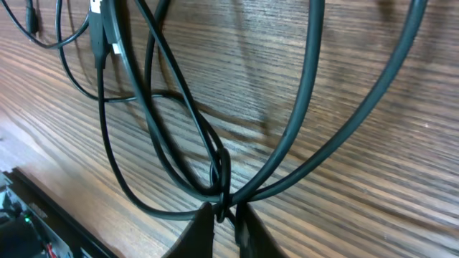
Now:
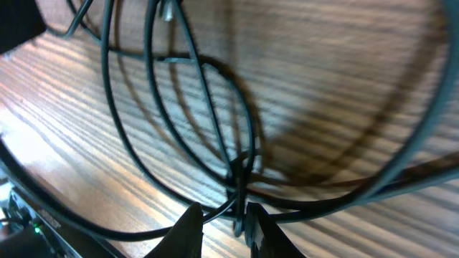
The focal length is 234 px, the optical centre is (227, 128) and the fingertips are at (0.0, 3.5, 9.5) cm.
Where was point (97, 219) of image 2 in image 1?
[81, 213]
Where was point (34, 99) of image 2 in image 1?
[30, 109]
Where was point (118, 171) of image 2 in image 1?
[96, 167]
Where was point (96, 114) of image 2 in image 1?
[75, 120]
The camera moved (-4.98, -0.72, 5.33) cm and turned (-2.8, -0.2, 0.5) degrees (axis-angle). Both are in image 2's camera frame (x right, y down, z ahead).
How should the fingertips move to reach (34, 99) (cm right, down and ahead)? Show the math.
Match in image 1: (30, 109)
Lens distortion: small
Without the rotation = (30, 109) rotated by (2.8, 0.2, -0.5) degrees = (30, 99)
Disparity in x = 30 − 34 = -4 px, too small to triangulate
Depth by eye ≈ 23.0 cm
Right of the camera ≈ -19.2 cm
Down from the camera ≈ -2.9 cm
From the fingertips = (right, down, depth) − fingertips = (-19.2, -2.9, 23.0) − (0.0, 3.5, 9.5) = (-19.2, -6.4, 13.5) cm
Is that point where the fingertips would close? no
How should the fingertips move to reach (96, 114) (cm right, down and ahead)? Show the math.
Match in image 1: (75, 120)
Lens distortion: small
Without the rotation = (75, 120) rotated by (2.8, 0.2, -0.5) degrees = (76, 110)
Disparity in x = 76 − 96 = -20 px
Pixels from centre = 76 − 227 = -151 px
Depth = (focal length × move right − pixels from centre × move ahead) / disparity = (234 × (-4.98) − (-151) × 5.33) / (-20) = (-1165.32 − (-804.83)) / (-20) = -360.49 / (-20) = 18.0 cm
Right of the camera = (x − centre x) × depth / focal length = (96 − 227) × 18.0 / 234 = -10.1 cm
Down from the camera = (y − centre y) × depth / focal length = (114 − 128) × 18.0 / 234 = -1.1 cm
From the fingertips = (right, down, depth) − fingertips = (-10.1, -1.1, 18.0) − (0.0, 3.5, 9.5) = (-10.1, -4.6, 8.5) cm
Is that point where the fingertips would close? no
